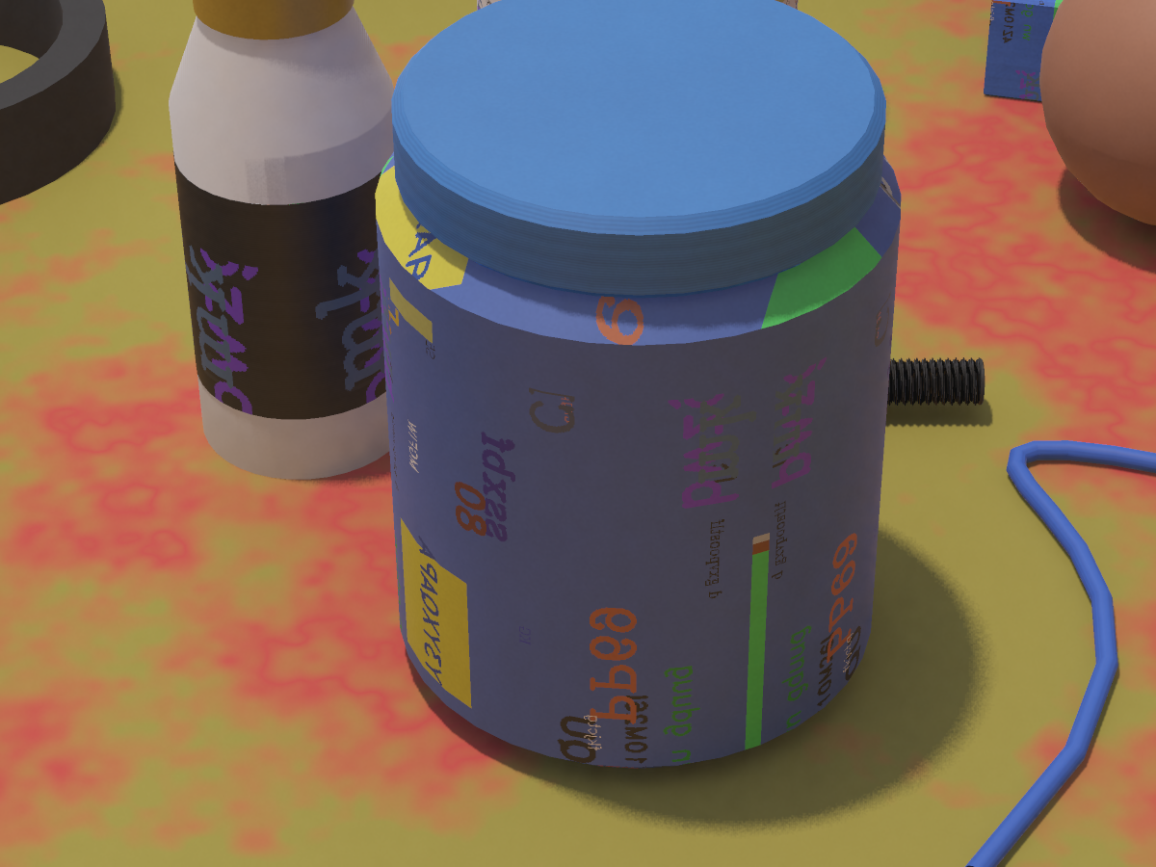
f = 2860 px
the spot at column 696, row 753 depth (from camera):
498 mm
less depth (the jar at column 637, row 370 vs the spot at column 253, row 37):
the jar at column 637, row 370
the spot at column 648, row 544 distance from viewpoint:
468 mm
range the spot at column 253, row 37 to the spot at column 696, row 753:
152 mm
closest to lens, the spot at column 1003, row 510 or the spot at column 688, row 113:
the spot at column 688, row 113
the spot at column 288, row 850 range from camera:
491 mm
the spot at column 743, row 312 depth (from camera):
447 mm
